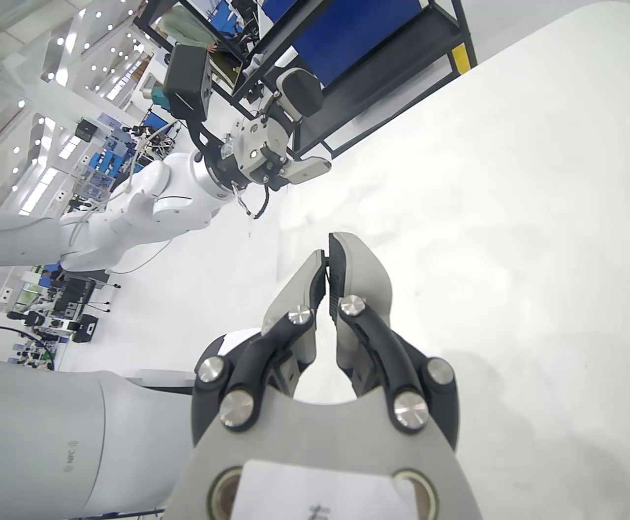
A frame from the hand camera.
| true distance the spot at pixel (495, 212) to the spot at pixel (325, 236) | 8.9 inches |
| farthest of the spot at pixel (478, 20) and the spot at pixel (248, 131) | the spot at pixel (478, 20) |
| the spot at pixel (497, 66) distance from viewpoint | 11.9 inches |
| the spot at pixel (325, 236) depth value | 15.2 inches |
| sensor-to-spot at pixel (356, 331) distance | 3.1 inches |
